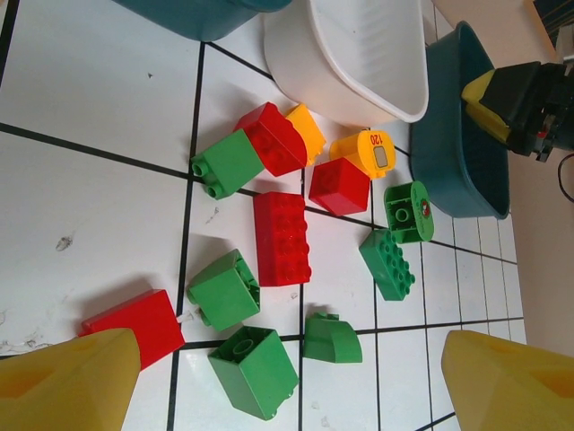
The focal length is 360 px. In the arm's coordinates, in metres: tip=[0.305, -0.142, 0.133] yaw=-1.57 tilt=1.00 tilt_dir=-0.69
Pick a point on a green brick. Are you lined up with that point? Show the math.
Green brick: pixel (230, 163)
Spot straight below the gripper: (119, 327)
Gap right in the image ≈ 0.050 m
Gap up in the image ≈ 0.097 m
Image right, in the arm's axes = (cos(yaw), sin(yaw)) = (cos(-1.57), sin(-1.57)) = (0.001, -1.000)
Image up, in the arm's axes = (-sin(yaw), cos(yaw)) = (1.000, 0.001)
Move = gap right · image right + gap up · image up = 0.050 · (0.001, -1.000) + 0.097 · (1.000, 0.001) = (0.097, -0.050) m
New position = tip + move = (0.305, -0.142) + (0.097, -0.050) = (0.402, -0.192) m
Distance to move = √(0.097² + (-0.050)²) = 0.109 m
Lined up (within 0.02 m)? 0.109 ≥ 0.02, so no
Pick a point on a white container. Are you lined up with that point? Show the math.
White container: pixel (347, 58)
Spot straight below the gripper: (119, 327)
Gap right in the image ≈ 0.194 m
Gap up in the image ≈ 0.258 m
Image right, in the arm's axes = (cos(yaw), sin(yaw)) = (cos(-1.57), sin(-1.57)) = (0.001, -1.000)
Image up, in the arm's axes = (-sin(yaw), cos(yaw)) = (1.000, 0.001)
Move = gap right · image right + gap up · image up = 0.194 · (0.001, -1.000) + 0.258 · (1.000, 0.001) = (0.258, -0.194) m
New position = tip + move = (0.305, -0.142) + (0.258, -0.194) = (0.563, -0.336) m
Distance to move = √(0.258² + (-0.194)²) = 0.323 m
Lined up (within 0.02 m)? 0.323 ≥ 0.02, so no
